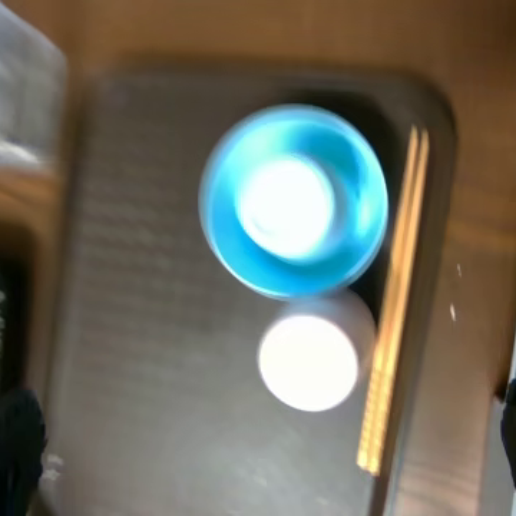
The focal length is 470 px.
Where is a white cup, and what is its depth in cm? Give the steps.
Pixel: (318, 337)
Opposite edges: (279, 318), (359, 378)
Size in the image = √((359 - 279)² + (378 - 318)²) = 100 px
True size ≈ 5.4 cm
Depth = focal length · true size / size in the image = 470 · 5.4 / 100 = 25.4 cm
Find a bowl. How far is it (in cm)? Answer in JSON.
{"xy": [293, 188], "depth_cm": 25.5}
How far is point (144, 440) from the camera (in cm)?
37.9
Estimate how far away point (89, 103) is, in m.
0.383
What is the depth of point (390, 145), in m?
0.326
